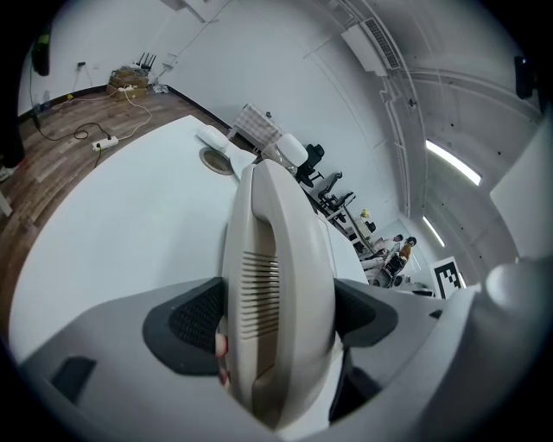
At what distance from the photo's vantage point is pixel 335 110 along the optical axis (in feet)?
6.811

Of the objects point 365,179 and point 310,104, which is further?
point 365,179

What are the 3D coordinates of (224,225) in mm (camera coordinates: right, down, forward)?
(-61, 8, 145)

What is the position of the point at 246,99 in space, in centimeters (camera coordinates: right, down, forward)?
(-55.3, -220.7, 188.6)

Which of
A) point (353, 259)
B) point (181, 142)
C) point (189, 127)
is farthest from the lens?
point (353, 259)

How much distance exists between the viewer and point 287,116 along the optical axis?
2.183 meters

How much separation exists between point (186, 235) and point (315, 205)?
3.669 metres

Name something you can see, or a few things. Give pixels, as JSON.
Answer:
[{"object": "handset", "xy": [276, 260]}]

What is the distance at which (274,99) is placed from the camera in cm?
192.9

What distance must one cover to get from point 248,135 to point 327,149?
1807 mm

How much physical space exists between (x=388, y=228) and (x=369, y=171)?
3148 millimetres

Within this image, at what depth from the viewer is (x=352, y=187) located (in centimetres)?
349.6

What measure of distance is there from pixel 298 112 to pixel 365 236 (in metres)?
2.727

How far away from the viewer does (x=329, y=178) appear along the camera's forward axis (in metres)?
3.250

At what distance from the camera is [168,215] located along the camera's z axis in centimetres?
10.3

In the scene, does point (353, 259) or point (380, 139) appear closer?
point (353, 259)

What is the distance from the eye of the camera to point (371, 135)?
2.434 metres

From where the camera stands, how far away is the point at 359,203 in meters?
3.945
